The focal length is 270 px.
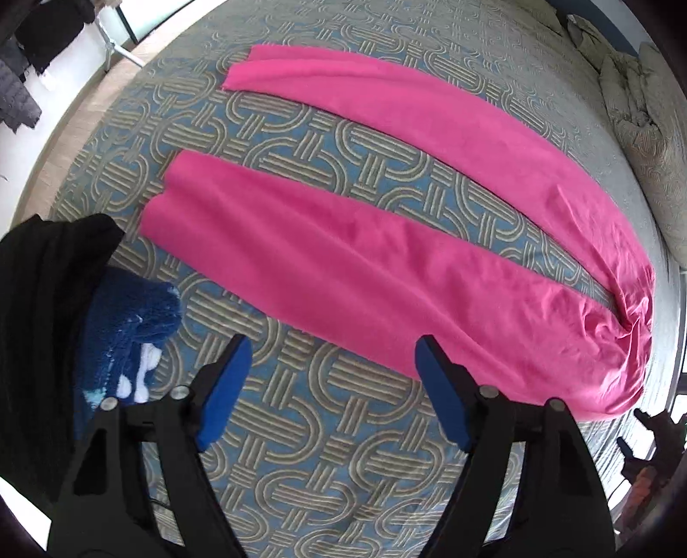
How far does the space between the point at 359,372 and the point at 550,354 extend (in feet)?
0.646

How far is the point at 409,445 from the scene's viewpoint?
17.6 centimetres

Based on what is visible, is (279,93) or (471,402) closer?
(471,402)

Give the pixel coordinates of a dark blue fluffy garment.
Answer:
(127, 335)

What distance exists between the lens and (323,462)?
0.549ft

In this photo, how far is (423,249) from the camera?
19.2cm

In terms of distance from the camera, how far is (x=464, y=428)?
64 millimetres

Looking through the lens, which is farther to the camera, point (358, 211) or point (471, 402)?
point (358, 211)

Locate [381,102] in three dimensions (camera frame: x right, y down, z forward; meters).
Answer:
(0.039, -0.171, 0.217)

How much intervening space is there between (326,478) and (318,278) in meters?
0.157

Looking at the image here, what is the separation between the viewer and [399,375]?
18.3 cm

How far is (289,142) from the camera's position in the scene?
0.673 feet

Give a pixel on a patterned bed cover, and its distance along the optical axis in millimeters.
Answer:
[326, 430], 172 millimeters

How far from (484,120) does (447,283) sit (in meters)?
0.205

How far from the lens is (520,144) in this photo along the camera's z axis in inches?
9.28

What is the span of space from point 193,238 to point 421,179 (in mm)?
193

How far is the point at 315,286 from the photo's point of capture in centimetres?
17.7

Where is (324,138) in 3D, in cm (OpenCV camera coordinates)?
(-1.6, -12.2, 20.9)

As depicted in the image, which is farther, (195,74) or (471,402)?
(195,74)
